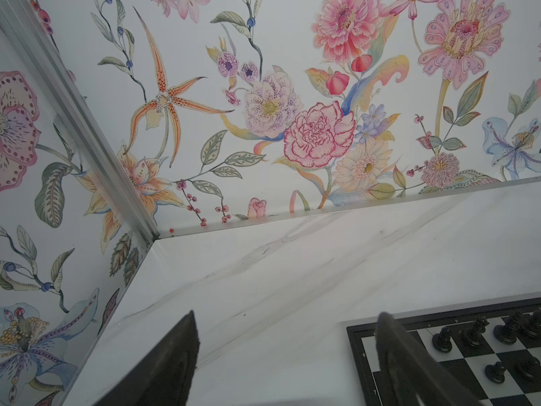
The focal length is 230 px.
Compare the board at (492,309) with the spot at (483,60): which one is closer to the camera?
board at (492,309)
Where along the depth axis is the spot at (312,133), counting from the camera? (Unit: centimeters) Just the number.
48.1
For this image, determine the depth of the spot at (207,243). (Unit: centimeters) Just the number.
52.5
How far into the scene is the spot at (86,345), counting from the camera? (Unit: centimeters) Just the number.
43.3
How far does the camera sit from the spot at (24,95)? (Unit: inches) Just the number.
15.0
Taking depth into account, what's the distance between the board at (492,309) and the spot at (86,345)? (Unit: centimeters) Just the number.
64.2
